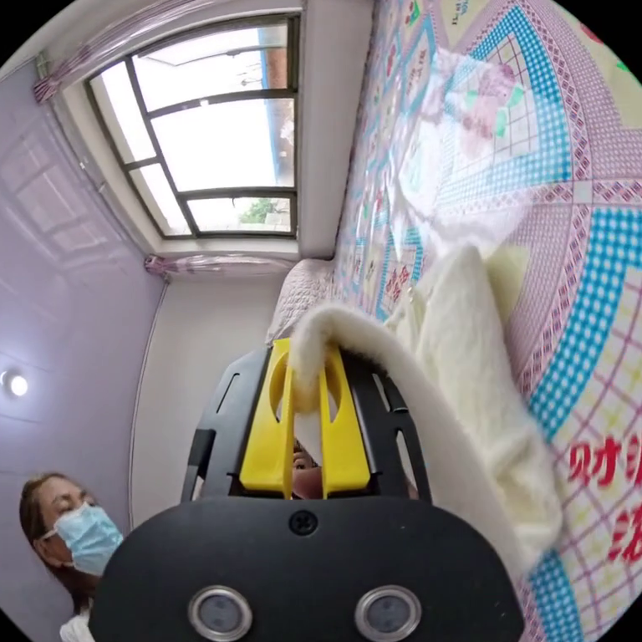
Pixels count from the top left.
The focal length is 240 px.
- Quick one: depth of the spot at pixel [518, 307]?
Options: 0.40 m | 0.25 m | 0.16 m
- 0.16 m
- Quick one: depth of the spot at pixel [213, 377]?
Options: 1.74 m | 2.53 m | 3.69 m | 1.19 m
- 2.53 m
- Quick one: depth of the spot at pixel [491, 262]?
Options: 0.19 m | 0.33 m
- 0.19 m
- Quick one: depth of the spot at pixel [125, 185]?
Options: 1.06 m | 1.70 m
- 1.70 m
